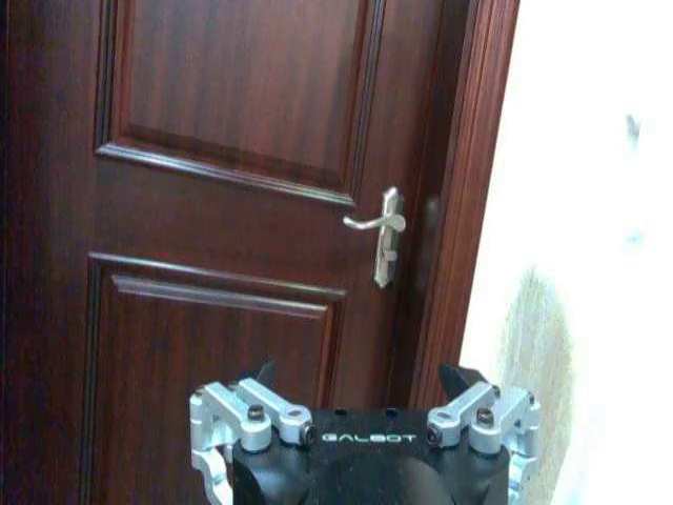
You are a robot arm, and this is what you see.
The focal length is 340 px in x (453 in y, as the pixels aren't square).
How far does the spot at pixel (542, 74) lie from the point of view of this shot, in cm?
about 59.5 cm
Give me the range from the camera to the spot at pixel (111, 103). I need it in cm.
about 54.4 cm
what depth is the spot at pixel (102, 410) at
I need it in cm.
about 59.9 cm
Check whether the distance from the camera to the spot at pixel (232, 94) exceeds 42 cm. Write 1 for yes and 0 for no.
1
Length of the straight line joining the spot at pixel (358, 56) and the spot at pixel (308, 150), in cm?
about 15.5 cm
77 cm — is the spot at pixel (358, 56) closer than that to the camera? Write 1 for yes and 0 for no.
1
